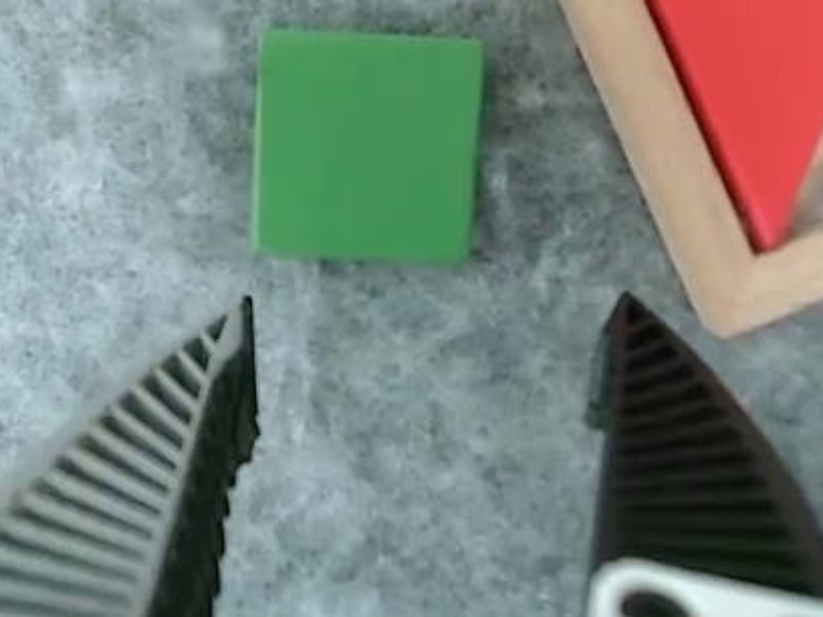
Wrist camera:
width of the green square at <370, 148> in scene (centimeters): 3.3
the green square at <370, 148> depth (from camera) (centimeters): 13.2
